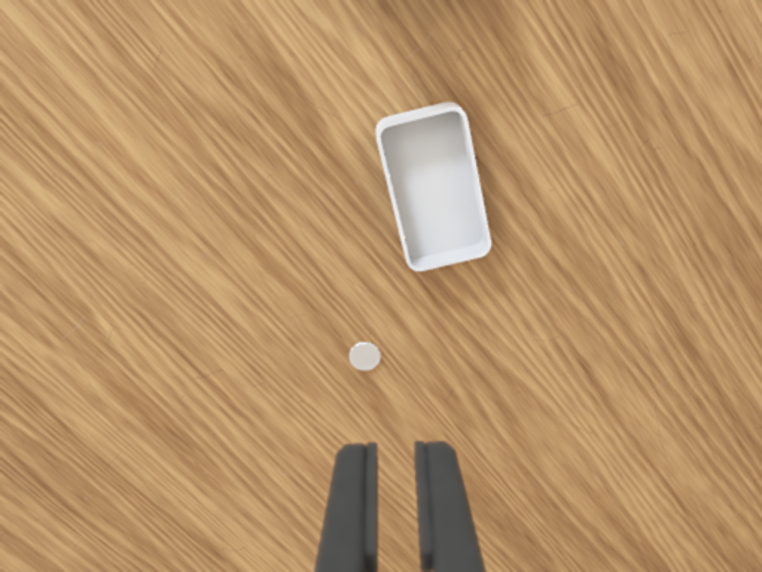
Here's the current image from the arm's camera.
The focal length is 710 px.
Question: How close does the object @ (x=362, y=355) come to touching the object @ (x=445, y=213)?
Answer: 2 inches

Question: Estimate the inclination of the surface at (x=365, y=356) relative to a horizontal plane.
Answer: 0°

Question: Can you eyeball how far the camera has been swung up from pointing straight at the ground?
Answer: 23°

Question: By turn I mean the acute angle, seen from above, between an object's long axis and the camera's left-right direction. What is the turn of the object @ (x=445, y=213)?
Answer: 76°

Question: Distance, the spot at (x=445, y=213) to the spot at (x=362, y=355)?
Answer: 4 inches

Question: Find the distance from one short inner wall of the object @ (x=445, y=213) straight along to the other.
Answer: 3 inches

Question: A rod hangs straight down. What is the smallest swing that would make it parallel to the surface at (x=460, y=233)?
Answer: 90°

